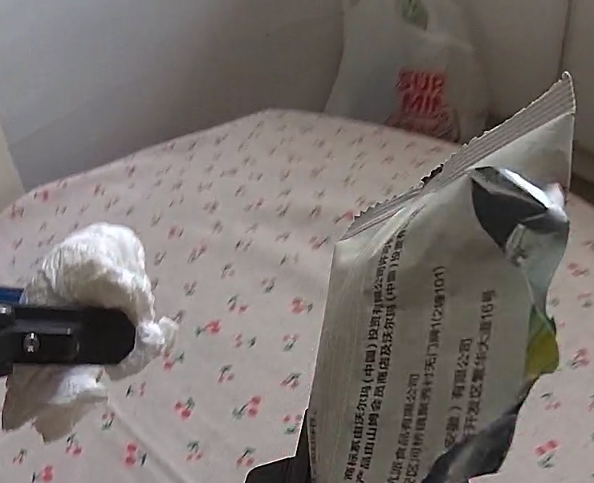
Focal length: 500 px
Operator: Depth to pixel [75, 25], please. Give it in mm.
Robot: 583
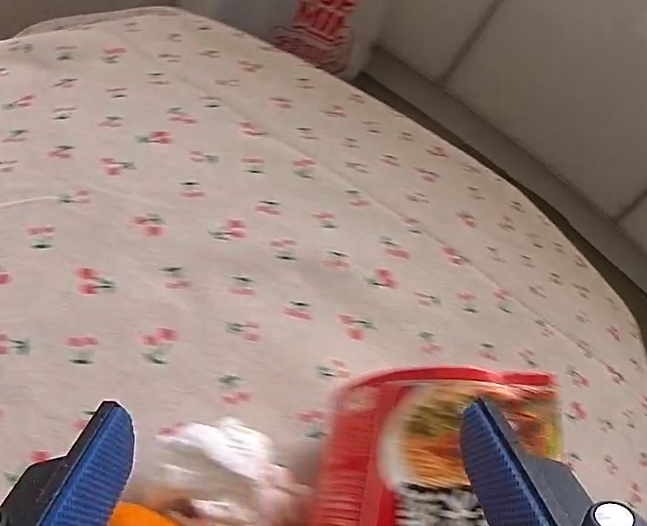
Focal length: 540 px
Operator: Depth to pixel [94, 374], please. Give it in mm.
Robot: 204
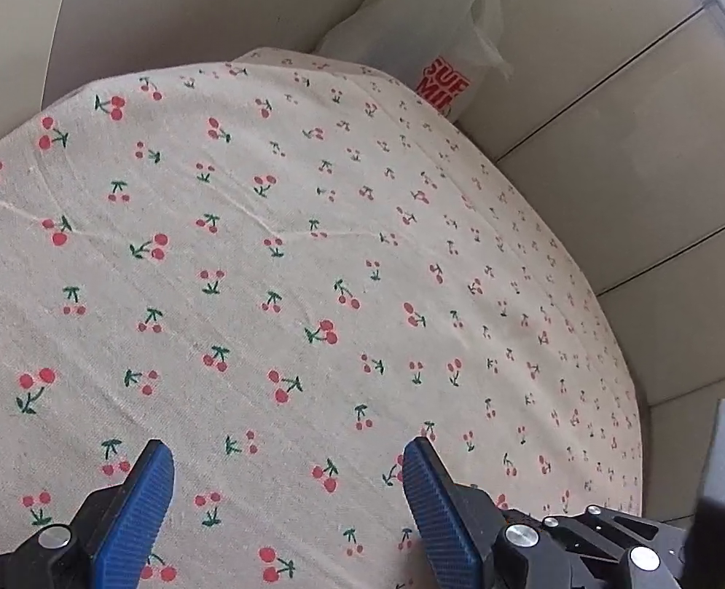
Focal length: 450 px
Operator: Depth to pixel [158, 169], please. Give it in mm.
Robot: 191
